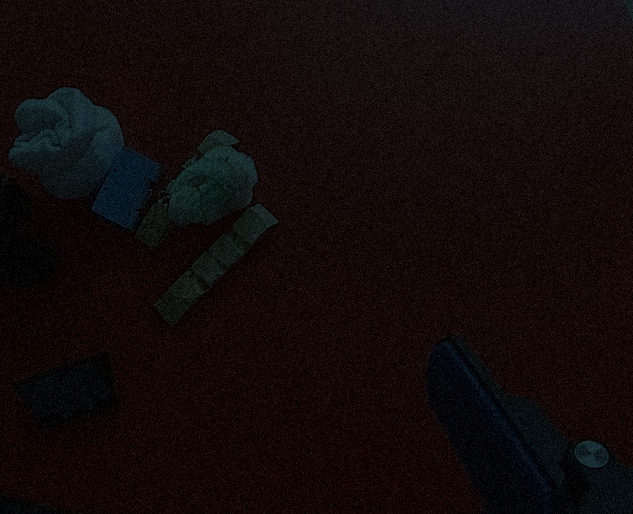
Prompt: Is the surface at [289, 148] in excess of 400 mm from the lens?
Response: No

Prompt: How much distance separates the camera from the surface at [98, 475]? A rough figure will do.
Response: 190 mm

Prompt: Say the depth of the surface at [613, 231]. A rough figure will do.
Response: 193 mm

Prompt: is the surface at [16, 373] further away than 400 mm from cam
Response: No

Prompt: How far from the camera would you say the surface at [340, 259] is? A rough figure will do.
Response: 203 mm

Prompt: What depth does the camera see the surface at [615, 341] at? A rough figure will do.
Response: 183 mm

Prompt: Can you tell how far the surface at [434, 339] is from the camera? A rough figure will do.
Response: 192 mm

